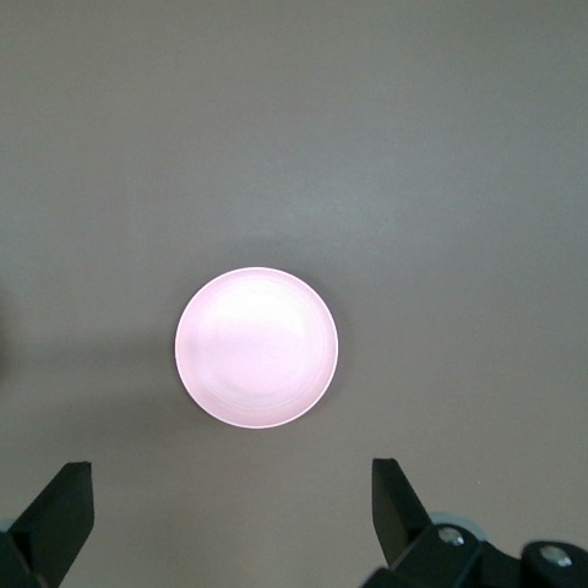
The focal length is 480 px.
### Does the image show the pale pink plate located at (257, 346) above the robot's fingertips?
Yes.

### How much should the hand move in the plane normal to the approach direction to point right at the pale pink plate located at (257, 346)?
Move the gripper 0.7 centimetres right and 5.2 centimetres down.

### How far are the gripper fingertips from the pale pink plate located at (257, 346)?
Something like 42.8 centimetres.

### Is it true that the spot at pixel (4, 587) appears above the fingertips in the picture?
No.

